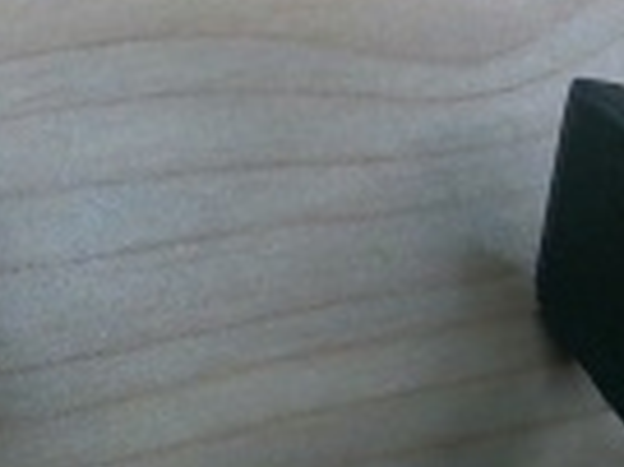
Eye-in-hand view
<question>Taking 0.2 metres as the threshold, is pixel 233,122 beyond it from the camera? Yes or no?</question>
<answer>no</answer>
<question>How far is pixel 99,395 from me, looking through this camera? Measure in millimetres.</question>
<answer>approximately 102 millimetres</answer>
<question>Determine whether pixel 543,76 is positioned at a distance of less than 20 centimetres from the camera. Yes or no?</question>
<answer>yes</answer>
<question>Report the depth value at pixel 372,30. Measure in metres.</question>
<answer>approximately 0.123 metres</answer>
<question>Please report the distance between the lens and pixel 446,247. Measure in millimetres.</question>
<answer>approximately 114 millimetres</answer>
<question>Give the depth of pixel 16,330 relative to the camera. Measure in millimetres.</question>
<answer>approximately 103 millimetres</answer>
